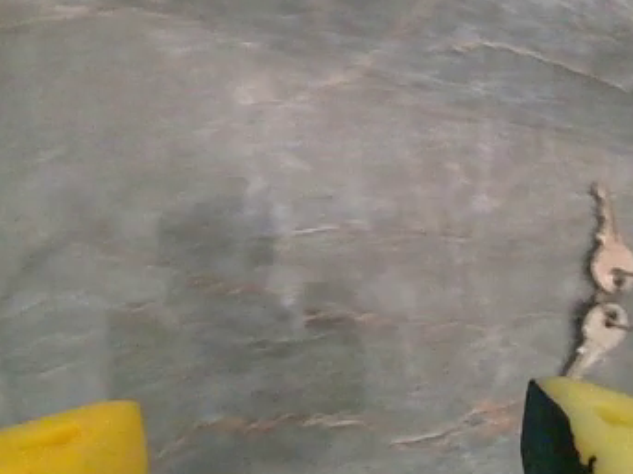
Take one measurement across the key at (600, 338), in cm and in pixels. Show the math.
Physical size ~ 1.9 cm
Endpoints: (589, 370), (613, 302)
Size in the image = sqrt((613 - 589)**2 + (370 - 302)**2) = 72 px
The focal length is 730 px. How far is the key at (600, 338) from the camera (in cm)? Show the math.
Depth = focal length * physical size / size in the image = 730 * 1.9 / 72 = 19.3 cm
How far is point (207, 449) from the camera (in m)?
0.179
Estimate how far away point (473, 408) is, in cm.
18.9
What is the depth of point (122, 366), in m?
0.178
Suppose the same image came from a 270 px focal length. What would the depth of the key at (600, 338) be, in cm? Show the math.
Depth = focal length * physical size / size in the image = 270 * 1.9 / 72 = 7.1 cm
